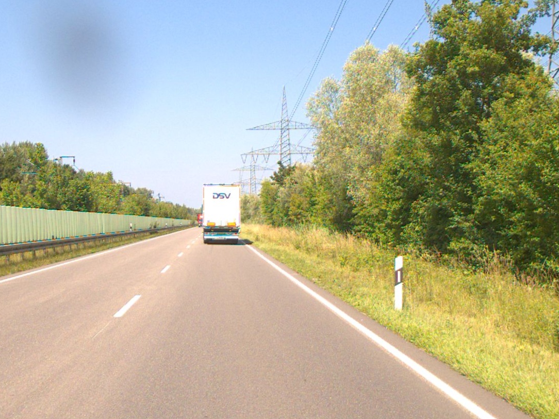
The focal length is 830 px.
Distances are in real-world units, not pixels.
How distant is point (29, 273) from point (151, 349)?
15.2 metres

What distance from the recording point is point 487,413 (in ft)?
23.1

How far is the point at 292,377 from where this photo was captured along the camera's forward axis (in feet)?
27.6

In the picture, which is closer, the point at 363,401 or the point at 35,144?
the point at 363,401

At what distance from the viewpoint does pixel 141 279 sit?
72.7 ft

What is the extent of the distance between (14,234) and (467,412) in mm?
23718

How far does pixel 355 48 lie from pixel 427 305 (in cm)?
3110

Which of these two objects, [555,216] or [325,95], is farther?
[325,95]

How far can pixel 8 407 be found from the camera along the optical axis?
6.84 metres

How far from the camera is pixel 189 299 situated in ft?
54.3

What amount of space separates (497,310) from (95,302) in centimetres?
746

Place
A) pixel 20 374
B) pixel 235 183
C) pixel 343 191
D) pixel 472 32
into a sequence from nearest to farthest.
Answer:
pixel 20 374, pixel 472 32, pixel 343 191, pixel 235 183

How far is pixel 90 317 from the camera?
523 inches

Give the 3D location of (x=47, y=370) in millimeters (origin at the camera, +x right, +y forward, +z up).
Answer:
(-2422, 8561, -1601)

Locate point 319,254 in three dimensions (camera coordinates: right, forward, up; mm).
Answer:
(1715, 35676, -1824)

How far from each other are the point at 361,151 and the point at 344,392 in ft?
121

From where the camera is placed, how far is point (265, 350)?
10154 millimetres

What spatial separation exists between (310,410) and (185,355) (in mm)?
2925

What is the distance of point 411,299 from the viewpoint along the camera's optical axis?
672 inches

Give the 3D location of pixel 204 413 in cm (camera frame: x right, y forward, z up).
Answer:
(-62, 678, -160)

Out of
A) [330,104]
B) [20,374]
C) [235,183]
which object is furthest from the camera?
[235,183]

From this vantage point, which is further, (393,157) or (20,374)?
(393,157)

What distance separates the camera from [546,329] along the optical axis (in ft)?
38.3
